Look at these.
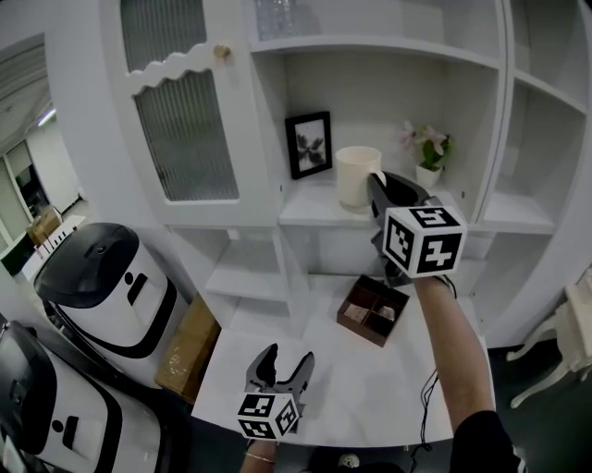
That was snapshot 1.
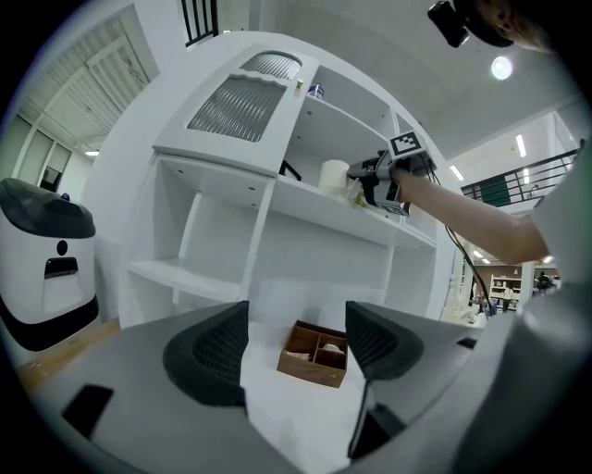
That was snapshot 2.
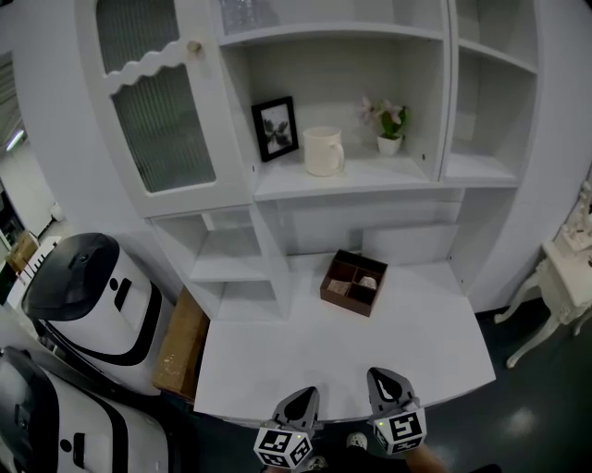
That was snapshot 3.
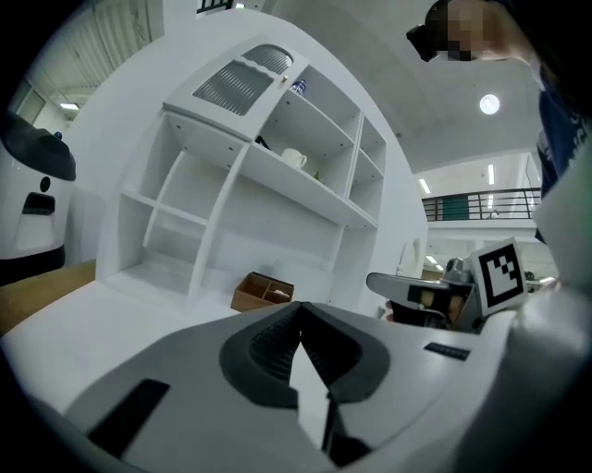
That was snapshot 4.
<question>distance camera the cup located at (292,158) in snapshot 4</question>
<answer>about 0.461 m</answer>
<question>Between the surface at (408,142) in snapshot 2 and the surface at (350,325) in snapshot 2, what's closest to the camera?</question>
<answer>the surface at (350,325) in snapshot 2</answer>
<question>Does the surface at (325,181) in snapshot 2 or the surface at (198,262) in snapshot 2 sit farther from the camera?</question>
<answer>the surface at (198,262) in snapshot 2</answer>
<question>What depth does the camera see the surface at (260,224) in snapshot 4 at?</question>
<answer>about 0.648 m</answer>
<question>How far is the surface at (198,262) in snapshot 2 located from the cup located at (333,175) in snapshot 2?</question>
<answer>about 0.539 m</answer>
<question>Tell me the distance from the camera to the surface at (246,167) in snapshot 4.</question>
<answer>about 0.492 m</answer>
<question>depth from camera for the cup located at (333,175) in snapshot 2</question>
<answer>about 0.344 m</answer>
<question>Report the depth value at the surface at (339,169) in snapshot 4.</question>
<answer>about 0.618 m</answer>
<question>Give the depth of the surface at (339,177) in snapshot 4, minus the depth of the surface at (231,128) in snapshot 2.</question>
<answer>0.358 m</answer>
